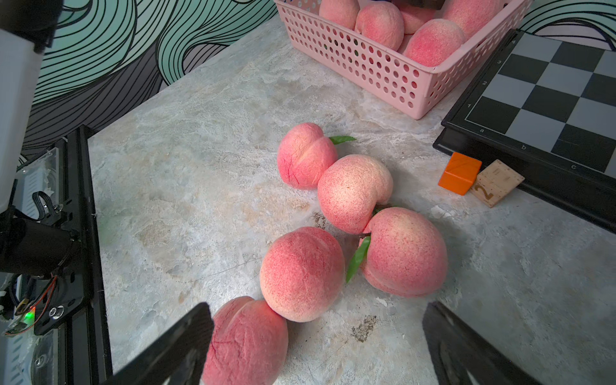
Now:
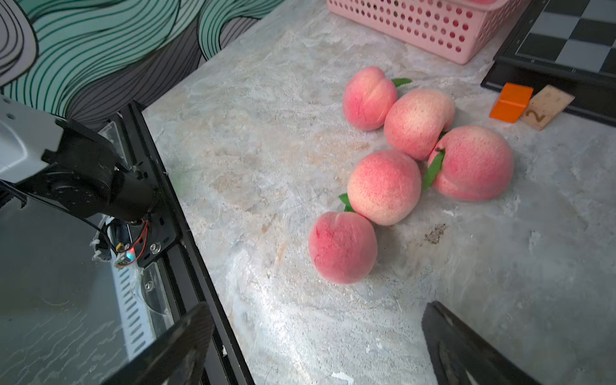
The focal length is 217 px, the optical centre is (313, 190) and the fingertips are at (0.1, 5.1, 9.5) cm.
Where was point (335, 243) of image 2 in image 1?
[216, 363]
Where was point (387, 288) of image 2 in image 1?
out of view
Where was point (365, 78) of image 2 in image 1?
[297, 138]
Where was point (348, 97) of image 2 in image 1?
[278, 157]
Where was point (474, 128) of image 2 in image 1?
[401, 217]
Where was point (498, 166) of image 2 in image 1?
[422, 272]
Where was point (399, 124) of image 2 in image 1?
[326, 197]
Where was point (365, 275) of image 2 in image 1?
out of view
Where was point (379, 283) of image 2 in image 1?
out of view
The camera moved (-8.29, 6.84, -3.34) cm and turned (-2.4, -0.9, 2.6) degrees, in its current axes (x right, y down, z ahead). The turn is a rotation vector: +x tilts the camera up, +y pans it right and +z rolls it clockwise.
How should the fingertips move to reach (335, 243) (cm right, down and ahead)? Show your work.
Match in image 1: (216, 363)
Lens distortion: small
Without the rotation = (216, 363) rotated by (2.4, 0.9, -2.6) degrees = (230, 351)
Shift in y = 351 - 243 = 108 px
Pixels from centre = 351 - 190 = 161 px
Depth = (focal length × move down - pixels from centre × move ahead) / shift = (217 × 6.84 - 161 × (-3.34)) / 108 = (1484.28 - (-537.74)) / 108 = 2022.02 / 108 = 18.7 cm
Right of the camera ≈ 1.9 cm
Down from the camera ≈ 4.3 cm
From the fingertips = (right, down, depth) - fingertips = (1.9, 4.3, 18.7) - (0.1, 5.1, 9.5) = (1.8, -0.8, 9.2) cm
Between the fingers? no
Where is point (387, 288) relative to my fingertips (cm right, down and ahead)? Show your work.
Match in image 1: out of view, so can't triangulate
Depth by eye ≈ 24.0 cm
Right of the camera ≈ 8.2 cm
Down from the camera ≈ 10.1 cm
From the fingertips = (right, down, depth) - fingertips = (8.2, 10.1, 24.0) - (0.1, 5.1, 9.5) = (8.1, 5.0, 14.5) cm
Between the fingers? no
